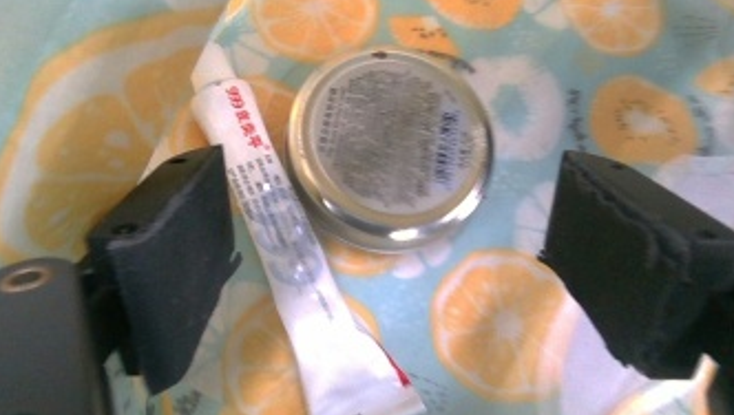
[request] What's the distance from my viewpoint to the point at column 412, row 338?
[reply] About 162 millimetres.
[request] How far is the point at column 197, row 283 from where the picture was taken?
[reply] About 90 millimetres.
[request] What's the additional depth of the point at column 659, row 122 compared with the point at column 255, row 374?
[reply] About 57 millimetres.
[request] How far does the point at column 719, row 343 lie from the point of view of this shot?
[reply] About 75 millimetres.
